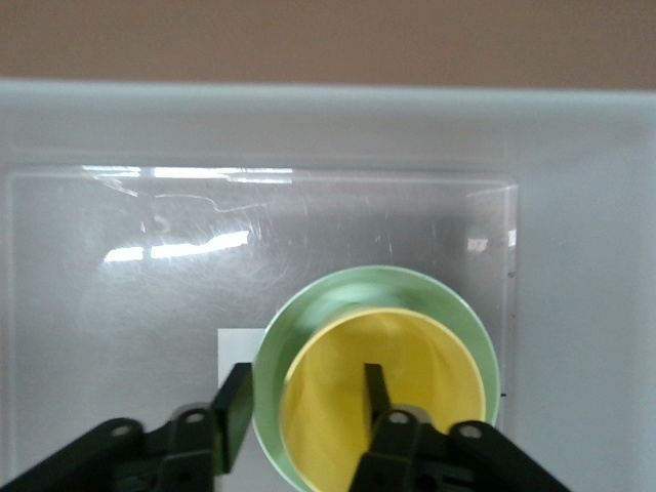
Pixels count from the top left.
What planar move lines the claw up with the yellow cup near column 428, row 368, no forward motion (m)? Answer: Shift it 0.057 m right and 0.004 m up.
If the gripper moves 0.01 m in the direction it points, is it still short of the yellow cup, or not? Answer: yes
